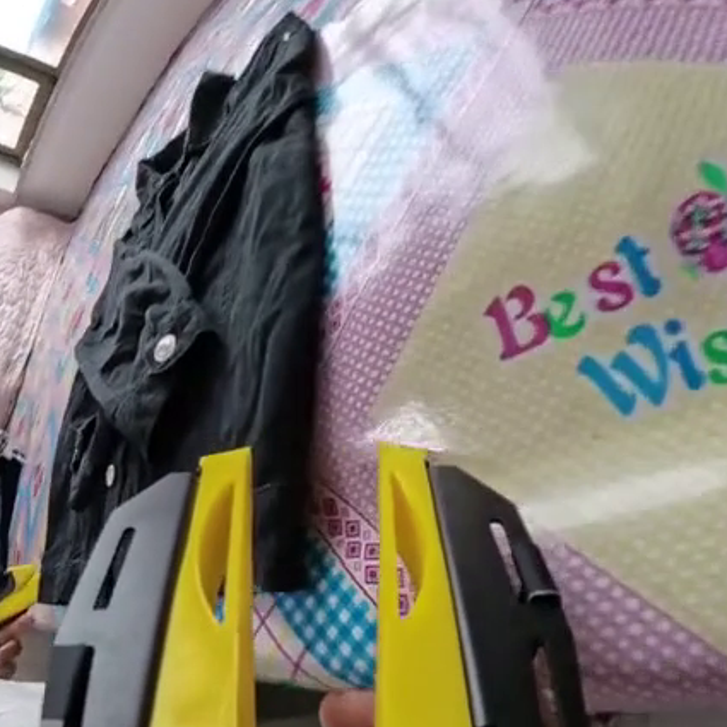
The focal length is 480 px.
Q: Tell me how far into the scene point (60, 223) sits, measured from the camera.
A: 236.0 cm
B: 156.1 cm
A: A
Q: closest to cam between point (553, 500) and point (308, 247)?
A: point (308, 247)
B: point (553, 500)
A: B
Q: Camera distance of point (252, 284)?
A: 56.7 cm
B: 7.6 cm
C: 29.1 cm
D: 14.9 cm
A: C
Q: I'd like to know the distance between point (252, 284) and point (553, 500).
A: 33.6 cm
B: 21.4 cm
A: B
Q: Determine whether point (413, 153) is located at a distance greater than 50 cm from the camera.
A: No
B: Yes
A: A
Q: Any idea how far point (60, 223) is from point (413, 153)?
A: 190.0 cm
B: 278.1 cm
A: B
